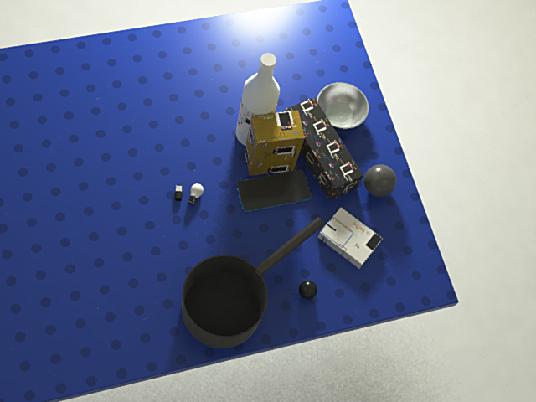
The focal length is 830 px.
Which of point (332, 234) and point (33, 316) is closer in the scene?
point (33, 316)

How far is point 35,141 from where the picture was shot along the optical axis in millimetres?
1829

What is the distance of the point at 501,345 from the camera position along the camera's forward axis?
8.850 feet

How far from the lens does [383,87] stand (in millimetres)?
3045

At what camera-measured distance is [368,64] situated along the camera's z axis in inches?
79.55

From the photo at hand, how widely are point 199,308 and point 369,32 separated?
1738 mm

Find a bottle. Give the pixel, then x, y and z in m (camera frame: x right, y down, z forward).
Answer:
(258, 95), at (-0.020, -0.215, 1.705)

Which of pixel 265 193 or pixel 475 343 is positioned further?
pixel 475 343

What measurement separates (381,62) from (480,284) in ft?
2.944

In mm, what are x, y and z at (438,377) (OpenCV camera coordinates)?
(537, 556, 2629)

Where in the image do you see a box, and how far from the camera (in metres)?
(349, 237), 1.798 metres

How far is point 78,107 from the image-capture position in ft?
6.156

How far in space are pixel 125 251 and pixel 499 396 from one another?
1.445m

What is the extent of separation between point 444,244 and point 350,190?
104.7cm

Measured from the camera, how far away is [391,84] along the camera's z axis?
10.022 feet

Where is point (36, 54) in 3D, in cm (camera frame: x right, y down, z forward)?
(-53.3, -33.8, 191.9)

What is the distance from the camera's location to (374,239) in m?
1.803

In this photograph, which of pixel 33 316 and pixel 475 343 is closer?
pixel 33 316

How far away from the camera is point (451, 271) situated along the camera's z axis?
109.49 inches
